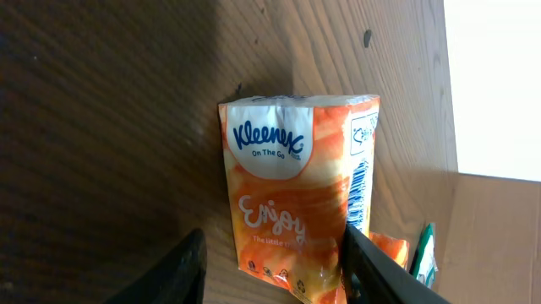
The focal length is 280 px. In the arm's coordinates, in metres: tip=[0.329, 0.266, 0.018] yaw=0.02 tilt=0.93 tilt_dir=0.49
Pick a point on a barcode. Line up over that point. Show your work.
Barcode: at (357, 192)
Spot straight below the gripper: (267, 251)
Offset right in the image: about 0.014 m
Offset up in the image: about 0.022 m
Image right, in the arm's axes = (cos(yaw), sin(yaw)) = (cos(0.02), sin(0.02)) = (1.000, 0.020)
Image up, in the arm's axes = (-sin(yaw), cos(yaw)) = (-0.020, 1.000)
Move = offset right * image right + offset up * image up = 0.014 * (1.000, 0.020) + 0.022 * (-0.020, 1.000) = (0.014, 0.022) m
Goal = tip + move = (0.329, 0.266) + (0.014, 0.022) = (0.343, 0.288) m
Distance to move = sqrt(0.014^2 + 0.022^2) = 0.026 m
Lined up to begin with (within 0.02 m)? 0.026 >= 0.02, so no
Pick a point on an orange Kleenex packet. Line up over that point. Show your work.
Orange Kleenex packet: at (297, 138)
Spot straight below the gripper: (267, 251)
Offset right in the image: about -0.004 m
Offset up in the image: about 0.039 m
Image right, in the arm's axes = (cos(yaw), sin(yaw)) = (cos(0.02), sin(0.02)) = (1.000, 0.020)
Image up, in the arm's axes = (-sin(yaw), cos(yaw)) = (-0.020, 1.000)
Move = offset right * image right + offset up * image up = -0.004 * (1.000, 0.020) + 0.039 * (-0.020, 1.000) = (-0.005, 0.039) m
Goal = tip + move = (0.329, 0.266) + (-0.005, 0.039) = (0.324, 0.305) m
Distance to move = sqrt((-0.005)^2 + 0.039^2) = 0.039 m
Lined up to begin with (within 0.02 m)? 0.039 >= 0.02, so no
